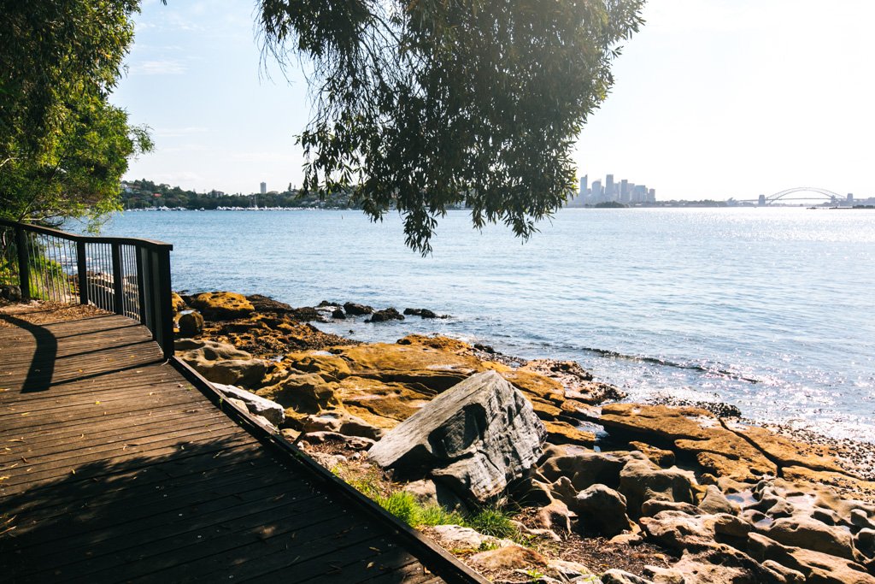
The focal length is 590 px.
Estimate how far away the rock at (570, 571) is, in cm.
464.1
